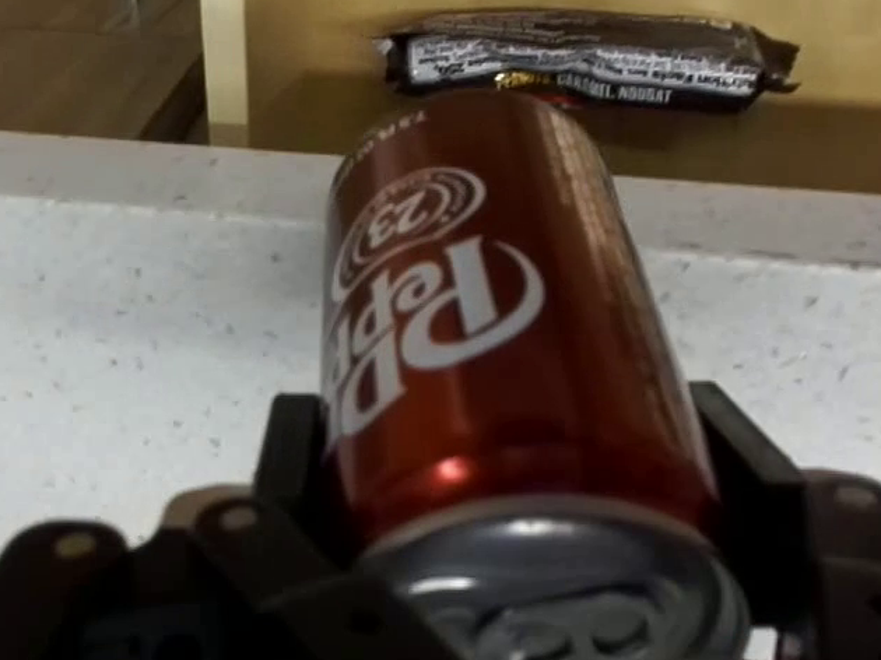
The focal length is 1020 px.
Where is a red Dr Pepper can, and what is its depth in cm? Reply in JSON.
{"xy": [516, 452], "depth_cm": 12.5}
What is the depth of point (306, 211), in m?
0.247
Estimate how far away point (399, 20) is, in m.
0.368
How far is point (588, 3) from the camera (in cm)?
35.2
